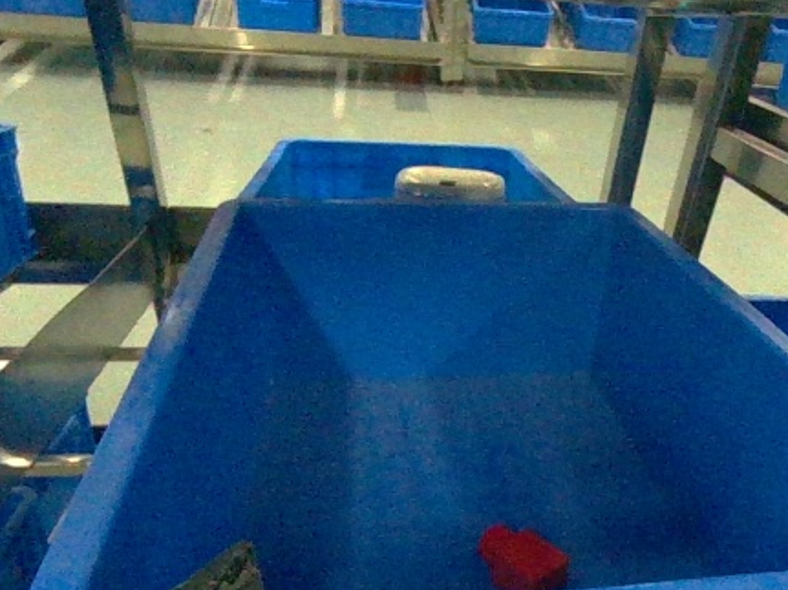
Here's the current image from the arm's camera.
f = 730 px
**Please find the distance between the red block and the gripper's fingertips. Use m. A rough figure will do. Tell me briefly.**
0.37 m in a straight line.

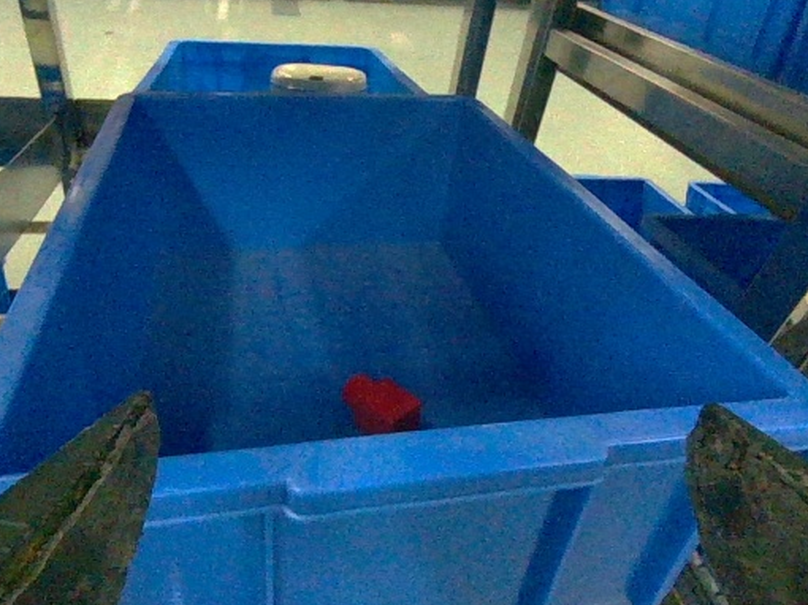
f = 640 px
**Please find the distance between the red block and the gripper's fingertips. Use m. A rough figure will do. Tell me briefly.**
0.37 m in a straight line.

